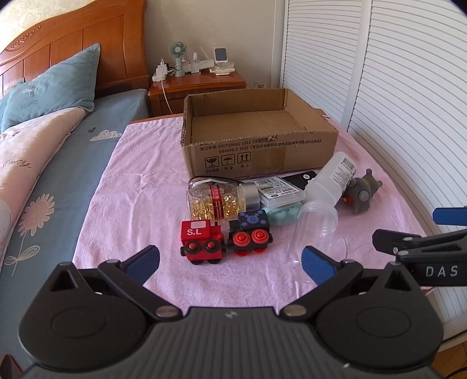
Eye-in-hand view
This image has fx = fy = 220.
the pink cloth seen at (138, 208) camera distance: 31.2 centimetres
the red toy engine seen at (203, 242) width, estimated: 4.9 centimetres
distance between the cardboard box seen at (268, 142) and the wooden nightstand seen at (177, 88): 79.1 centimetres
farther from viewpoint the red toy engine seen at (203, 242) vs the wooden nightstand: The wooden nightstand
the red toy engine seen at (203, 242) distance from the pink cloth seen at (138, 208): 13.5 centimetres
